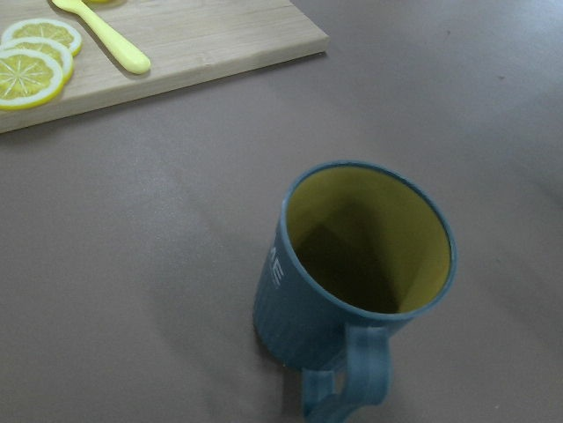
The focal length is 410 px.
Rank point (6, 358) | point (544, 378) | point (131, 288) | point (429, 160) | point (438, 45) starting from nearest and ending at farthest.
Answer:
point (6, 358), point (131, 288), point (544, 378), point (429, 160), point (438, 45)

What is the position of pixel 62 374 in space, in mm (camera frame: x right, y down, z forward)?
(-112, 81, 207)

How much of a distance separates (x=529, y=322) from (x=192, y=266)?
0.769 feet

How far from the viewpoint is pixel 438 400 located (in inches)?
9.41

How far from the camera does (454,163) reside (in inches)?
14.63

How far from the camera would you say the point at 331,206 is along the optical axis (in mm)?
225

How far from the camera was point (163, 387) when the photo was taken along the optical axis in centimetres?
21.3

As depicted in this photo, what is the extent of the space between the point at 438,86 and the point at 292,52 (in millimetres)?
165

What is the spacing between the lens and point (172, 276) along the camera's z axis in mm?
251

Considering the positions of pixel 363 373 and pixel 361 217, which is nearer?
pixel 363 373

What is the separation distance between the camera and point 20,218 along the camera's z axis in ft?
0.83

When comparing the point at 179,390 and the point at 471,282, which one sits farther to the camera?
the point at 471,282

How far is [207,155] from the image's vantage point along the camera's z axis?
0.32 metres

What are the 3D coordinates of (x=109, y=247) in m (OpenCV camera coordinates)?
(-0.107, 0.021, 0.254)

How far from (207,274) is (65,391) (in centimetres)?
9.6

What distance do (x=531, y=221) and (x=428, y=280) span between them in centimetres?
21.3

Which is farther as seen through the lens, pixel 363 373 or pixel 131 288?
pixel 131 288

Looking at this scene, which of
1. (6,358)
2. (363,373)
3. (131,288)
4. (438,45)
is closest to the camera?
(363,373)

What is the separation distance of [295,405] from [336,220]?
10.4cm

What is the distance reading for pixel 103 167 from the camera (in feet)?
0.94

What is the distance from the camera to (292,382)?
228mm

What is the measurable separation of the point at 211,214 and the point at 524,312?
0.23 meters

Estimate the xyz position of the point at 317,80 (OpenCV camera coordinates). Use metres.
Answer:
(0.035, -0.131, 0.404)
